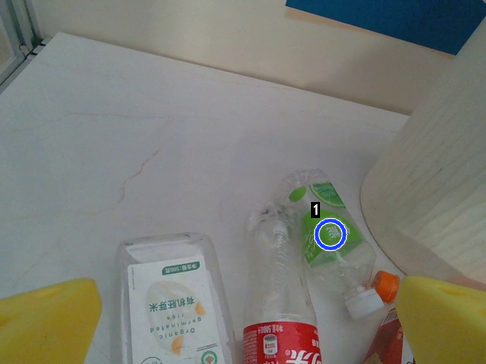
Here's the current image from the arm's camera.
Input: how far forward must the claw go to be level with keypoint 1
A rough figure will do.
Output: Approx. 0.17 metres.
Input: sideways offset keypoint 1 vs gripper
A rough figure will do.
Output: Looks like 0.08 metres right.
